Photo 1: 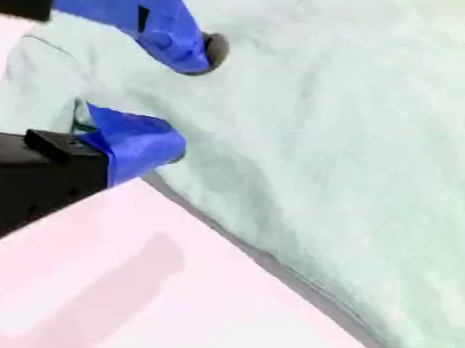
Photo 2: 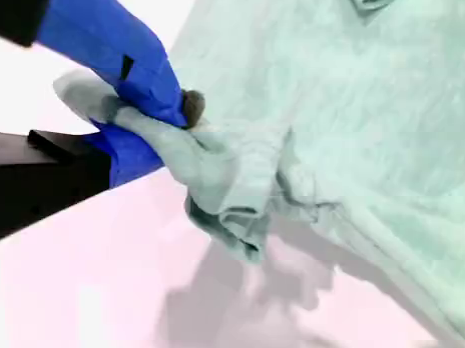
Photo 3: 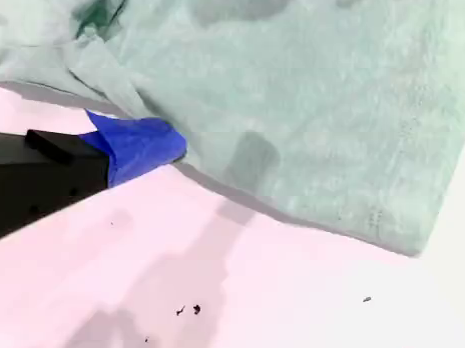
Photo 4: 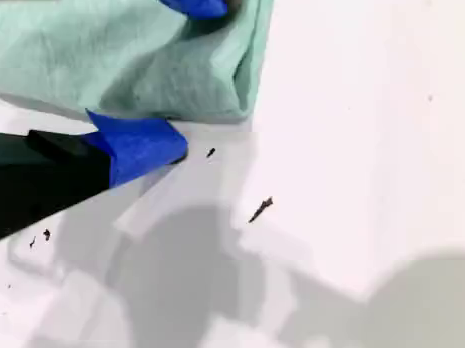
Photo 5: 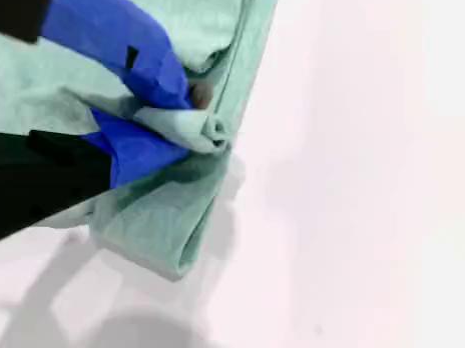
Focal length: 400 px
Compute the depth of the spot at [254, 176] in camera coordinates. roughly 9.1 cm
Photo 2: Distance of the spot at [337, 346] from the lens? roughly 11.9 cm
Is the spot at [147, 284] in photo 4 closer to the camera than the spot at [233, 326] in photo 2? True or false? true
